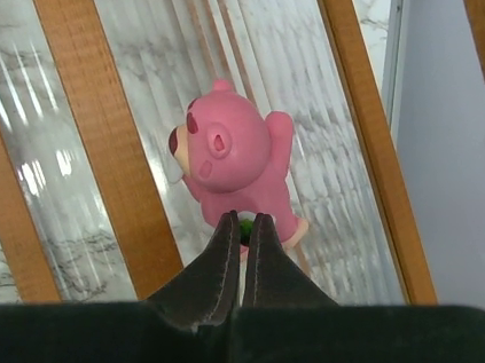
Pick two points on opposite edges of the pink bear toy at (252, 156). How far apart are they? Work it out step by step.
Actual span: about 4.9 cm
Edge pixels: (215, 226), (276, 112)
Span in the image = sqrt((276 - 215)^2 + (226 - 112)^2) = 129 px
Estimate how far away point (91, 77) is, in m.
0.162
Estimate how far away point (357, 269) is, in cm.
41.9
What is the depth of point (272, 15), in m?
0.395
